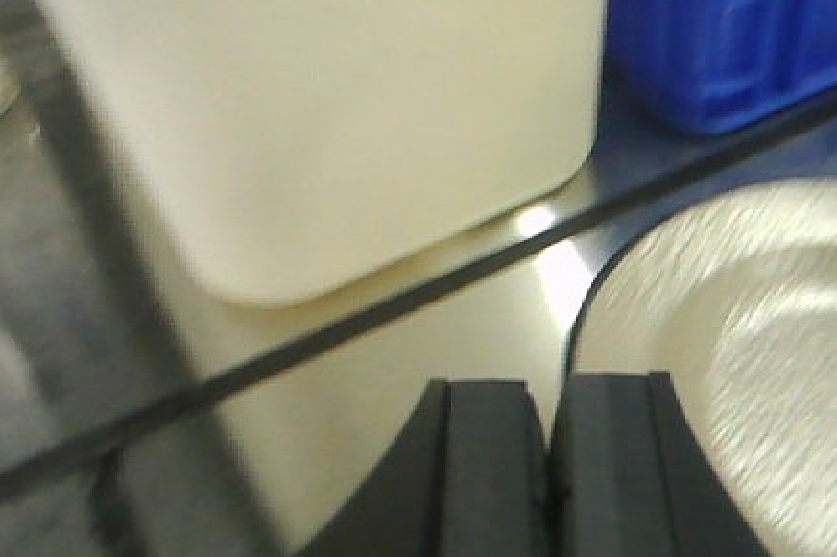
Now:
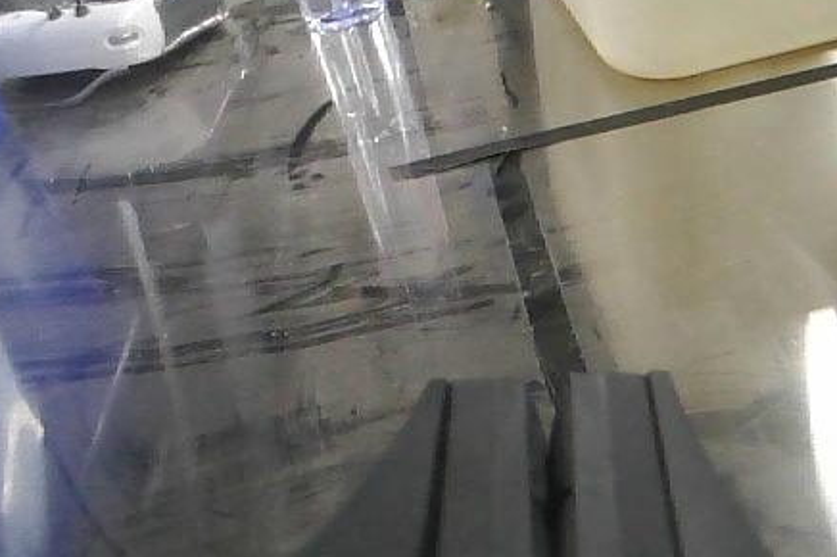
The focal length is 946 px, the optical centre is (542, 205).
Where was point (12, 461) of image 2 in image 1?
out of view
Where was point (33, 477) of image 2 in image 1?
out of view
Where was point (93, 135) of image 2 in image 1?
out of view
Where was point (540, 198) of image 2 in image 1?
[157, 537]
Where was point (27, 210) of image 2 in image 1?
out of view
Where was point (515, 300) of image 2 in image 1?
out of view
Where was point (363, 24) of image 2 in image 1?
out of view
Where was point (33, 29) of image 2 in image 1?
out of view
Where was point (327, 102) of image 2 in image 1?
out of view
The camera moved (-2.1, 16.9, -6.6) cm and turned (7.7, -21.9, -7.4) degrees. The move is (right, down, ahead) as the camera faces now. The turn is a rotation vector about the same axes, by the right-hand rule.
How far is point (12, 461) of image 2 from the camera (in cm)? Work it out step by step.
Match in image 1: out of view, so can't triangulate
Estimated depth ≈ 34.7 cm
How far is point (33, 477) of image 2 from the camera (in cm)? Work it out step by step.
Match in image 1: out of view, so can't triangulate
Estimated depth ≈ 33.9 cm
